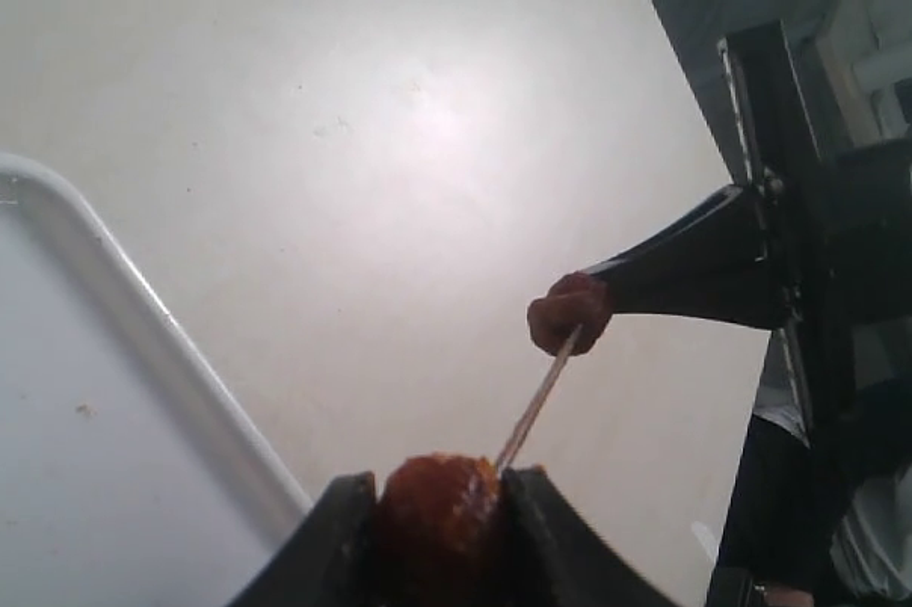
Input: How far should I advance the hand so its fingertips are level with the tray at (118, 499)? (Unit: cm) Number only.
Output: 11.3
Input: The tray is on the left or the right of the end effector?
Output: left
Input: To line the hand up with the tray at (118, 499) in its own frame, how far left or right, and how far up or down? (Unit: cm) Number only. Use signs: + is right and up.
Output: [-10.4, -6.9]
